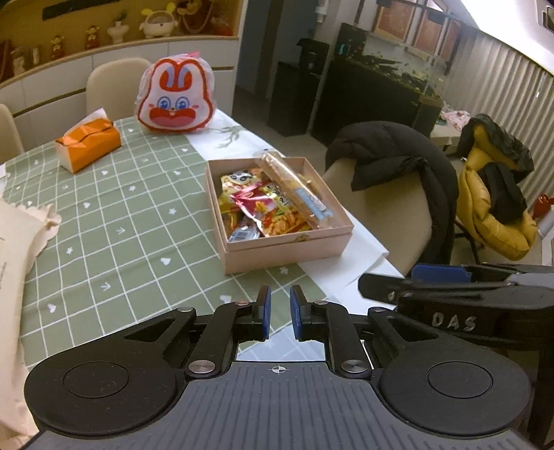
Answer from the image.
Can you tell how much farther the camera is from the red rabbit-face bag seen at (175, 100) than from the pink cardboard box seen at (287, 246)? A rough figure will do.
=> 8 inches
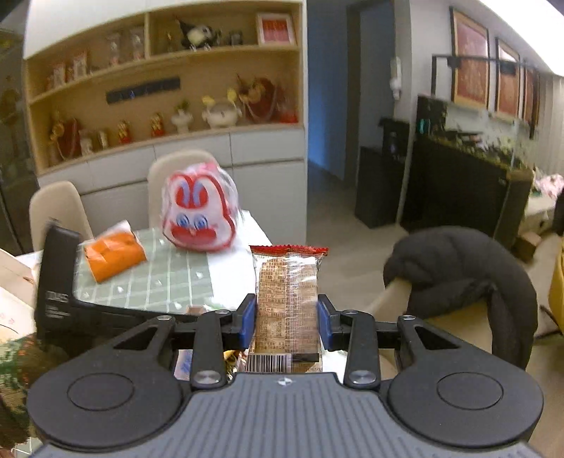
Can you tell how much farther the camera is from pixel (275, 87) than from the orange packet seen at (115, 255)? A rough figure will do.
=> 37 inches
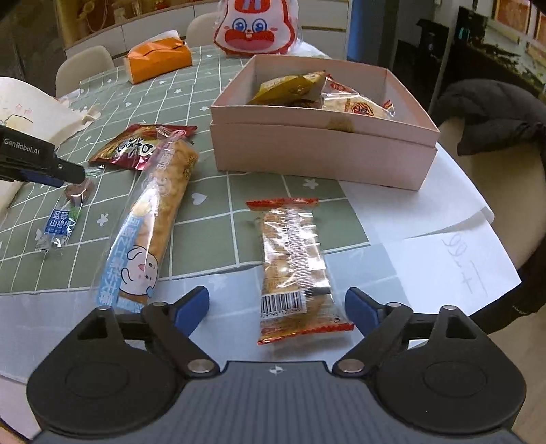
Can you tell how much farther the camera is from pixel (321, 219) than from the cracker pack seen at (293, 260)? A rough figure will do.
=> 2 inches
